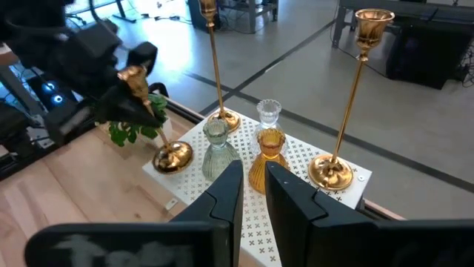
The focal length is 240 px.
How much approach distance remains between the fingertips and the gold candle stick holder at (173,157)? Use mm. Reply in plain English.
The fingertips would draw level with the gold candle stick holder at (173,157) after a forward move of 271 mm.
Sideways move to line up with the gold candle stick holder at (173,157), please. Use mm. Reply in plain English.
The left/right displacement of the gold candle stick holder at (173,157) relative to the tool tip is 116 mm to the left.
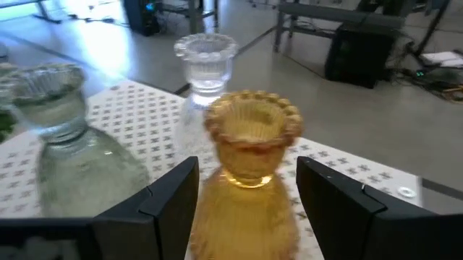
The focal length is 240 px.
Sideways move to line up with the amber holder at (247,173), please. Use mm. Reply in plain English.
The left/right displacement of the amber holder at (247,173) relative to the tool tip is 4 mm to the left.
